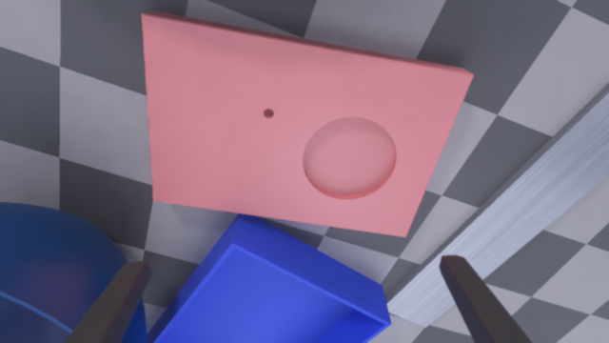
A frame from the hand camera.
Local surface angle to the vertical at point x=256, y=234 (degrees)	0
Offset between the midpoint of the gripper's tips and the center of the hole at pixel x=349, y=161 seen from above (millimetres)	21
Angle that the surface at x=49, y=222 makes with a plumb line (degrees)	27
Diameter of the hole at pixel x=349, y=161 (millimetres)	40
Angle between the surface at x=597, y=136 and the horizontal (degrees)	0
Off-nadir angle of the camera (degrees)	30
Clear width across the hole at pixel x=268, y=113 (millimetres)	4
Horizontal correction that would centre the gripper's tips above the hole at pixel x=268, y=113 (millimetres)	25
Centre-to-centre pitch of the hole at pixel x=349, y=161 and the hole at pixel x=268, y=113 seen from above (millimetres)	40
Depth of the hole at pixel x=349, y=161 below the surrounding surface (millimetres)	4
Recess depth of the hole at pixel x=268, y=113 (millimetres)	3
